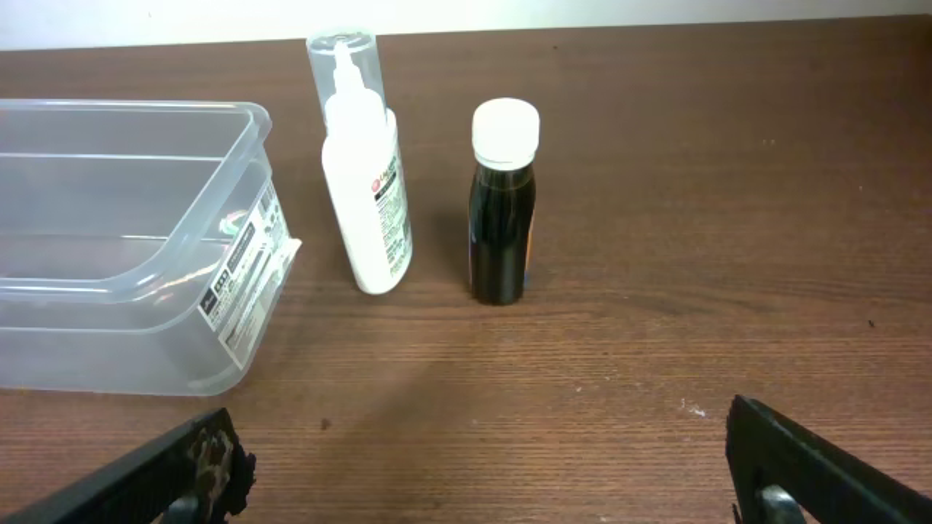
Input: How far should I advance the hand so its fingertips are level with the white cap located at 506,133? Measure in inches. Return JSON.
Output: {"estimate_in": 5.6}
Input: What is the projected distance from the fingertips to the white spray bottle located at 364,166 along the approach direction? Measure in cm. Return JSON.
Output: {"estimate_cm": 14.7}
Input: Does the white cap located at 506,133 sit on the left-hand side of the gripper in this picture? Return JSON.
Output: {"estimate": false}
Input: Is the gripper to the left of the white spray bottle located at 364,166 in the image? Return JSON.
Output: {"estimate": false}
